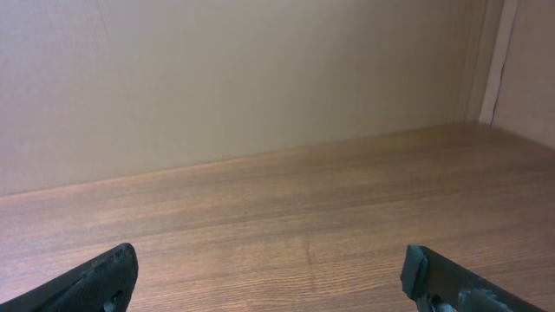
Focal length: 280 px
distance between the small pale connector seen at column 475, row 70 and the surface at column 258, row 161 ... no small pale connector in view
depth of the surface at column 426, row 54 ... 58.3 centimetres
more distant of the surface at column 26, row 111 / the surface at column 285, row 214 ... the surface at column 26, row 111
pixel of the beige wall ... column 244, row 79
